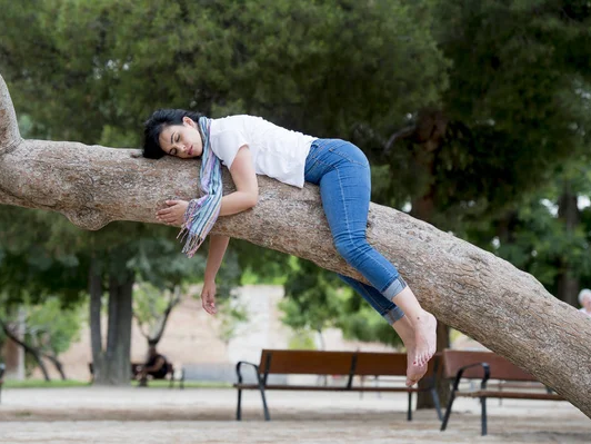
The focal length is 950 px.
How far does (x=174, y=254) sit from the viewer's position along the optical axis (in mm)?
24535

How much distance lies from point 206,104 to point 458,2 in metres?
3.41

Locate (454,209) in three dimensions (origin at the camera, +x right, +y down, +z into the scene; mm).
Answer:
(2414, -185, 14437)

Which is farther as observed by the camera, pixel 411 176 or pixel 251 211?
pixel 411 176

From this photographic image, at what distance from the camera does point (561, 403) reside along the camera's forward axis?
19.5m

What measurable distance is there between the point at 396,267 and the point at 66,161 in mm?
1813

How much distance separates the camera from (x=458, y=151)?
1398 cm

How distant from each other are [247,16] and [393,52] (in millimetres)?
1756

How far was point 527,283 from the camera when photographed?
16.2 feet

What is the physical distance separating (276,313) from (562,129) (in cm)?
3692

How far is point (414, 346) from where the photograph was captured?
16.0ft

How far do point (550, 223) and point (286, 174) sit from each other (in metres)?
20.7

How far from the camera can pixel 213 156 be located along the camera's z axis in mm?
5035

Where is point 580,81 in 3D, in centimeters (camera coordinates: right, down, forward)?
(384, -189, 1288)

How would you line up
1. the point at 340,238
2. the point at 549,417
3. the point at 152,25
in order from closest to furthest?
the point at 340,238 → the point at 152,25 → the point at 549,417

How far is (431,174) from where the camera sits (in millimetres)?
14184

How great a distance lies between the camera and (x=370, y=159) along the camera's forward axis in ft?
43.2

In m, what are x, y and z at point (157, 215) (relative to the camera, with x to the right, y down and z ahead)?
(-0.72, -0.03, 4.95)

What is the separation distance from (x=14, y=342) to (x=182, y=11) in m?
30.0

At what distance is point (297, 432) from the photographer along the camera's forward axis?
935cm

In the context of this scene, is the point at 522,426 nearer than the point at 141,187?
No

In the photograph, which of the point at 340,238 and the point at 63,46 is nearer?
the point at 340,238

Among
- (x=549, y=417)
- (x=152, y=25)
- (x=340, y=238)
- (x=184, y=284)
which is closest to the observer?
(x=340, y=238)
